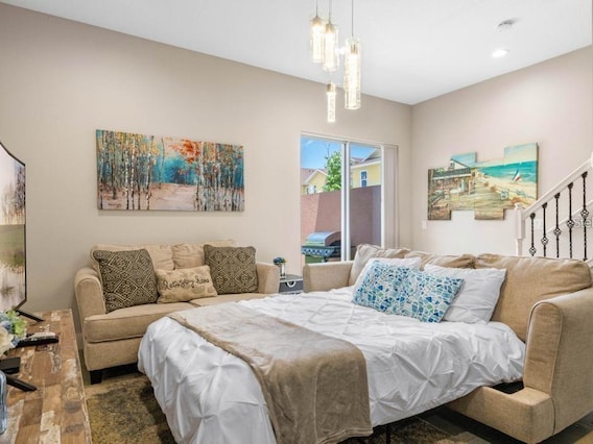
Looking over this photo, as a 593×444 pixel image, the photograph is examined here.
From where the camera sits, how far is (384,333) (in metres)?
2.09

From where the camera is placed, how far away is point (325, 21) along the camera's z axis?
3.46 meters

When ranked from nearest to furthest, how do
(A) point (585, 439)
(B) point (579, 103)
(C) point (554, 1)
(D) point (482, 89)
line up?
(A) point (585, 439) < (C) point (554, 1) < (B) point (579, 103) < (D) point (482, 89)

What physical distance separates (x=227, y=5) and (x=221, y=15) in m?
0.17

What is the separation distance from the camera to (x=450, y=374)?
196 cm

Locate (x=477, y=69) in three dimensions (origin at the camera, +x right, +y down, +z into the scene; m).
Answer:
(2.11, -1.78, 4.64)

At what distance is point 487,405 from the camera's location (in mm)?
1987

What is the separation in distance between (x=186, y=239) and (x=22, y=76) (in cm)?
196

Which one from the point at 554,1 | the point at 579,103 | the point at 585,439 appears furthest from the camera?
the point at 579,103

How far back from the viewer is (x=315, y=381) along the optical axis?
1.62 meters

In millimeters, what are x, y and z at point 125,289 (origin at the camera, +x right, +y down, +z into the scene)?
(-1358, 536, 3200)

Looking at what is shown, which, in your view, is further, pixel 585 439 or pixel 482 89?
pixel 482 89

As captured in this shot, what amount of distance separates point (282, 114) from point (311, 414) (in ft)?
12.4

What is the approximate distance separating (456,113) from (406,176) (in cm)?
112

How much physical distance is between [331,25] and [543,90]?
3406 mm

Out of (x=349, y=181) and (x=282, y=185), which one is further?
(x=349, y=181)

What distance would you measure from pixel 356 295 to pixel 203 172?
221 centimetres

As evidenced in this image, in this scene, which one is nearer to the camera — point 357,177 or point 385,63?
point 385,63

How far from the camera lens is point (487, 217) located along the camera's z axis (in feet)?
16.2

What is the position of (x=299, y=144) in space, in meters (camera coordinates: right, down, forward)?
(0.03, -0.95, 4.90)

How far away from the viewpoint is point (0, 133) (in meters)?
3.25

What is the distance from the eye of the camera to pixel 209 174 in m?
4.24

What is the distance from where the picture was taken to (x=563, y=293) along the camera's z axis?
7.24 feet
